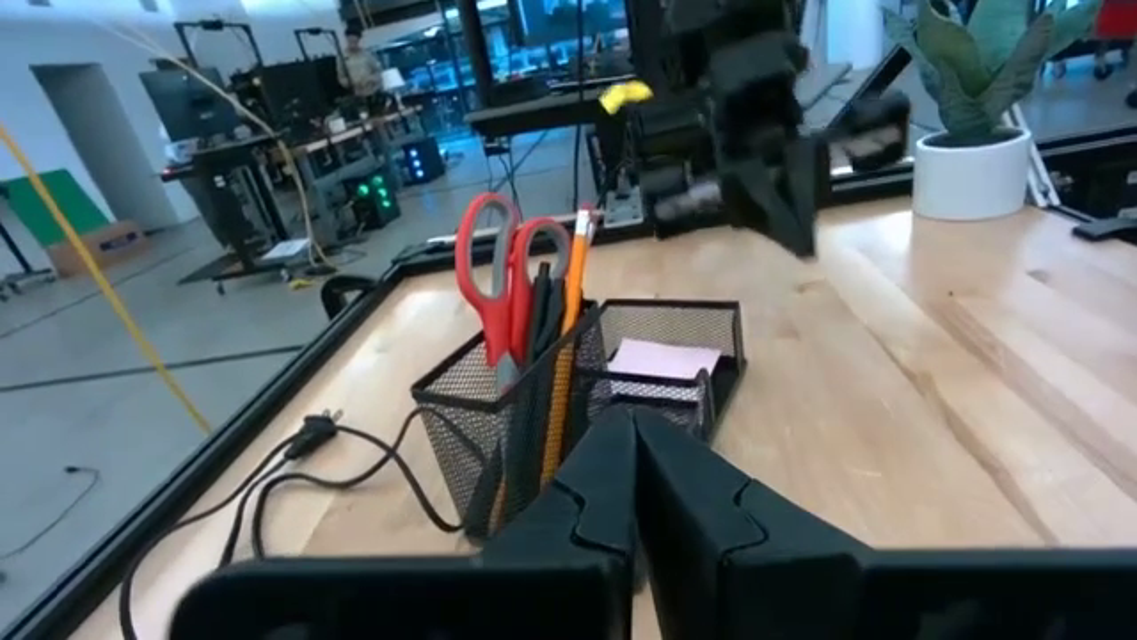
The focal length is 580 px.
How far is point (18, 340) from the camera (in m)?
3.843
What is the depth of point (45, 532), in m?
1.843
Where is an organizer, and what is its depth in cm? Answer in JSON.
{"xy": [487, 425], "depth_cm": 26.5}
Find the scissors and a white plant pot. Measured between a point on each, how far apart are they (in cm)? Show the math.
Scissors: pixel (503, 308), depth: about 30.4 cm
White plant pot: pixel (969, 178), depth: about 55.5 cm
Offset across the image: about 44.3 cm
Depth offset = 55.5 - 30.4 = 25.1 cm
Total distance = sqrt(offset across the image^2 + depth offset^2) = sqrt(44.3^2 + 25.1^2) = 50.9 cm
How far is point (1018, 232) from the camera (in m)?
0.526
